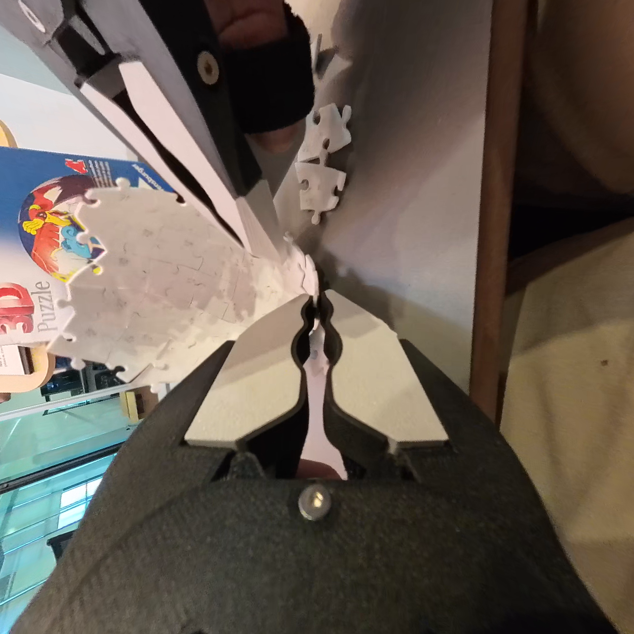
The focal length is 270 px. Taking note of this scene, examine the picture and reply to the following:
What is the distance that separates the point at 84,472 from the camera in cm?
435.4

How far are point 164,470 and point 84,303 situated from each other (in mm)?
130

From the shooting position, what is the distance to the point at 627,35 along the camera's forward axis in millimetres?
87

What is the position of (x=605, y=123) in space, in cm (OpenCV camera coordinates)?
(11.3, -7.6, 10.5)

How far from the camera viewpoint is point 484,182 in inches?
3.43

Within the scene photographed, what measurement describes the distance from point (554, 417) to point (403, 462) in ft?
0.295

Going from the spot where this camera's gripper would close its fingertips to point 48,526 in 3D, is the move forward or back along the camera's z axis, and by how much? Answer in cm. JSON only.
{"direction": "forward", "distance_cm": 374.4}

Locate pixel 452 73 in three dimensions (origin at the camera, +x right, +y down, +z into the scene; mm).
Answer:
(46, -82, 90)

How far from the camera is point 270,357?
0.283 feet

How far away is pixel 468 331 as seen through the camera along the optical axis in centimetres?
9.6

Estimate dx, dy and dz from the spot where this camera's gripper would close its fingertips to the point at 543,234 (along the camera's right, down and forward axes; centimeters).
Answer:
(14.8, -4.4, 3.1)

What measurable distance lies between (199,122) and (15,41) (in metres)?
5.414

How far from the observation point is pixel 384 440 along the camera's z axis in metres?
0.063

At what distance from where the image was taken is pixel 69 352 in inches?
5.41

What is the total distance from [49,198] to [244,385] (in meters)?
0.346

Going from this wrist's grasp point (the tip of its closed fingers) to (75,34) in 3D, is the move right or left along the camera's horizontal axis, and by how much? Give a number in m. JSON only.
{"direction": "left", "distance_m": 0.073}

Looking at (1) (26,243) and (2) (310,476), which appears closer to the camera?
(2) (310,476)

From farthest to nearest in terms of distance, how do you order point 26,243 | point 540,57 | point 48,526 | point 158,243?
point 48,526
point 26,243
point 158,243
point 540,57

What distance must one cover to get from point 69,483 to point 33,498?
402 mm

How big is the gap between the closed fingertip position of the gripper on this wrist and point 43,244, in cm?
31.5

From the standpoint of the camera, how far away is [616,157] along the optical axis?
0.363ft

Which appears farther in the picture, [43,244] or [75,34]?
[43,244]

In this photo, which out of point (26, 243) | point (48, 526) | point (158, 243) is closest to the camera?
point (158, 243)

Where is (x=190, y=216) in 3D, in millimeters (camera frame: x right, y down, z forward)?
(-73, -58, 153)

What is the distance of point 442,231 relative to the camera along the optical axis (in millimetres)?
99

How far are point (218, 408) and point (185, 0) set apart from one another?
92 mm

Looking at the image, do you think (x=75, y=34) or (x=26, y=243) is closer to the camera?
(x=75, y=34)
